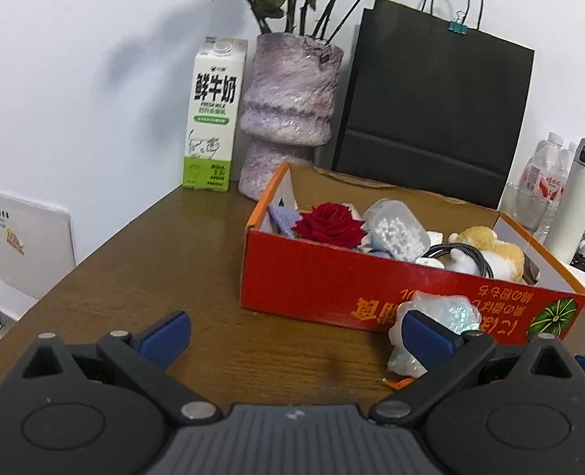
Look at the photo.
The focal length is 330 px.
the surface at column 465, row 163 or the surface at column 256, row 231 nearer to camera
=> The surface at column 256, row 231.
Of the surface at column 140, row 454 and the surface at column 363, row 24, which one is farther from the camera?
=> The surface at column 363, row 24.
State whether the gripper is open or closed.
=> The gripper is open, with its two black fingers spread wide apart.
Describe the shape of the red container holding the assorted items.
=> a rectangular open box
The wooden table near column 158, row 290 or the surface at column 254, row 90: which one is nearer the camera?
=> The wooden table near column 158, row 290.
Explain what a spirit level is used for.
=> A spirit level is used to check whether a surface is perfectly horizontal or vertical.
From the camera's point of view, which is nearer: the surface at column 337, row 257 or the surface at column 75, row 73?
=> The surface at column 337, row 257.
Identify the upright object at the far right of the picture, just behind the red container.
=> It is a clear, see-through bottle.
